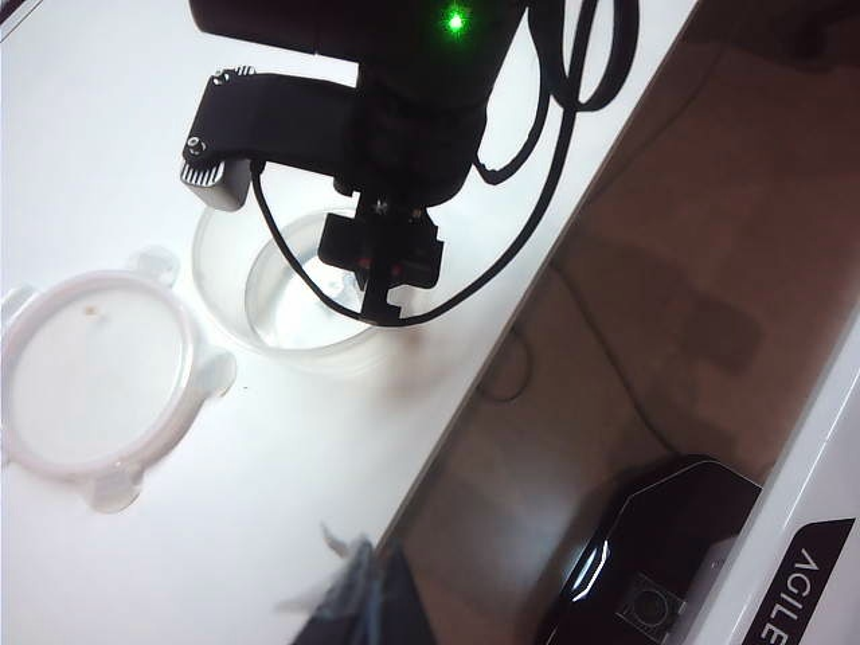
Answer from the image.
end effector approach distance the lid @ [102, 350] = 33 centimetres.
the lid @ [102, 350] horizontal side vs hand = Left.
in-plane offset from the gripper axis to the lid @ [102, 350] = 25 centimetres to the left, then 16 centimetres down.
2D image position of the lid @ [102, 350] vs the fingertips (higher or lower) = Higher.
